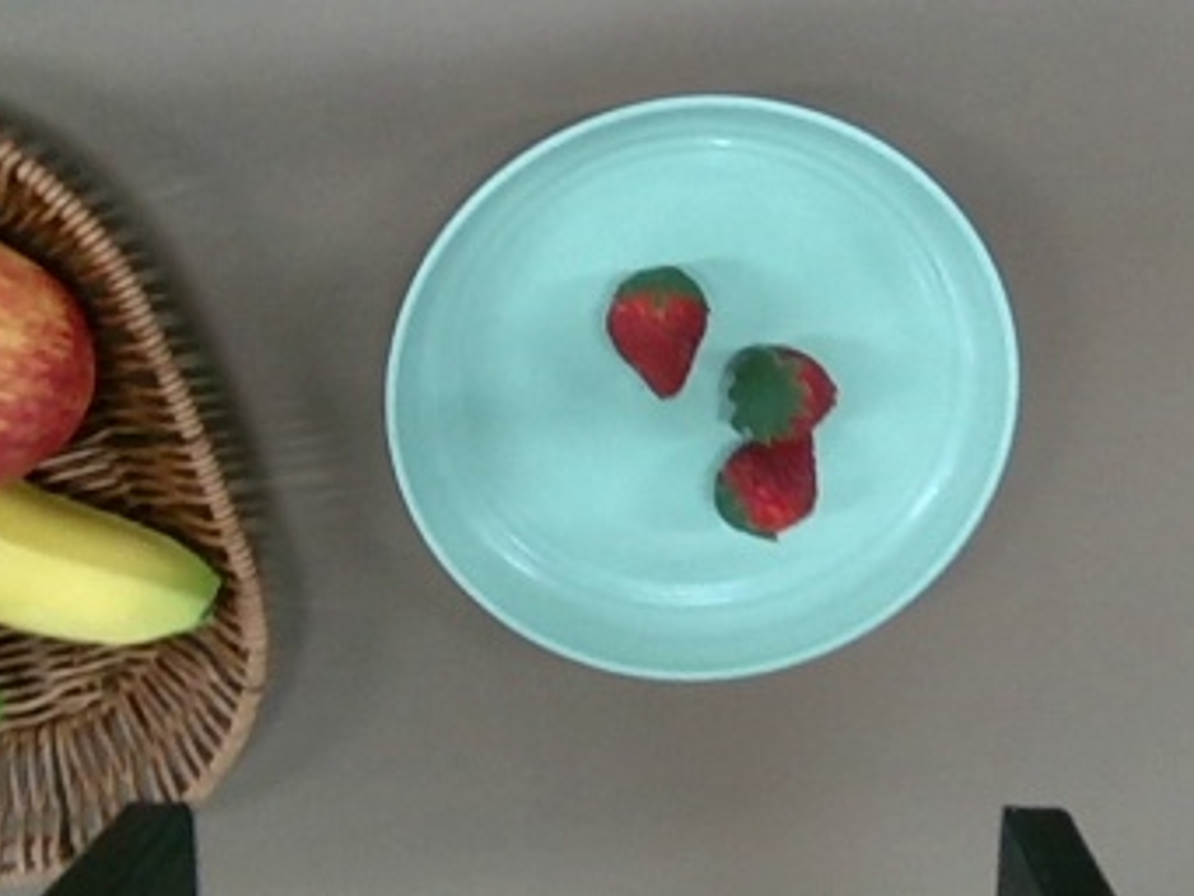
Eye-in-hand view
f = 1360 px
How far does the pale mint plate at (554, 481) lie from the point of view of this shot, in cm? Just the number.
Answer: 45.1
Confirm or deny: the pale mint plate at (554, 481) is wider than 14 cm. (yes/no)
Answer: yes
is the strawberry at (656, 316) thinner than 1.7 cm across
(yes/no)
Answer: no
